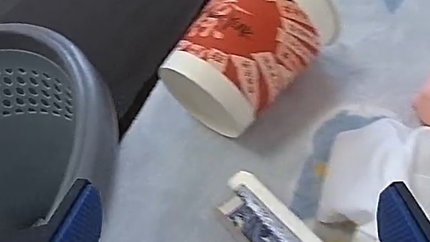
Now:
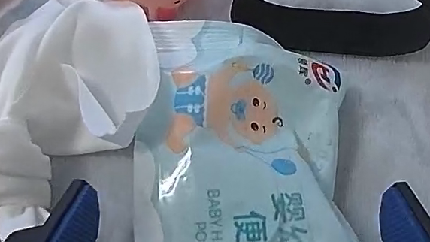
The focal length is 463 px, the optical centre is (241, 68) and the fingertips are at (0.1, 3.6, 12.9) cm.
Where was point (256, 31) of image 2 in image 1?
out of view
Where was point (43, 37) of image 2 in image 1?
[408, 153]
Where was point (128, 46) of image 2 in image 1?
out of view
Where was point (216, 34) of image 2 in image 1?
out of view
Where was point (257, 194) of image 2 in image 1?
out of view
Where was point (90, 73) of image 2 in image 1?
out of view
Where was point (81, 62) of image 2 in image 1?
out of view
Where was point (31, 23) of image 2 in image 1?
[386, 140]
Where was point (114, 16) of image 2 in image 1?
out of view
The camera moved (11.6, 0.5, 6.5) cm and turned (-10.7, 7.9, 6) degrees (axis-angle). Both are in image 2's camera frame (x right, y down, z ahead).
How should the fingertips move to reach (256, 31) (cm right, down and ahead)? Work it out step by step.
Match in image 1: out of view, so can't triangulate
Depth by eye ≈ 14.3 cm
Right of the camera = (x - centre x) * depth / focal length = (256 - 241) * 14.3 / 463 = 0.5 cm
Down from the camera = (y - centre y) * depth / focal length = (31 - 68) * 14.3 / 463 = -1.1 cm
Offset = (right, down, depth) - fingertips = (0.5, -1.1, 14.3) - (0.1, 3.6, 12.9) = (0.4, -4.7, 1.4) cm
If I closed now, would that point be between the fingertips? no
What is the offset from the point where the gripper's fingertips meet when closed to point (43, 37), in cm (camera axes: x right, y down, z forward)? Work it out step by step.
Match in image 1: (408, 153)
Lens distortion: too large to triangulate
Depth by eye ≈ 14.5 cm
Right of the camera ≈ -6.6 cm
Down from the camera ≈ -1.0 cm
Offset = (right, down, depth) - fingertips = (-6.6, -1.0, 14.5) - (0.1, 3.6, 12.9) = (-6.7, -4.6, 1.6) cm
If I closed now, would that point be between the fingertips? no
